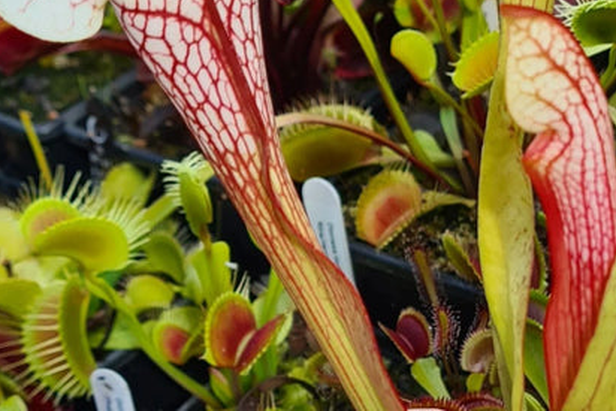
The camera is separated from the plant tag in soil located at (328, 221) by 24.7 in.
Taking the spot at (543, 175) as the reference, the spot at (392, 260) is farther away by 8.0 in.
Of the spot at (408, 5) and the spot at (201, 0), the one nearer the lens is the spot at (201, 0).
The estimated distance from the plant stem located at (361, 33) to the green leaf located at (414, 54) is 1.4 in.
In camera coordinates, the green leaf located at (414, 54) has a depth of 24.8 in.
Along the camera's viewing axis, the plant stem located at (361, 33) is 25.9 in out.
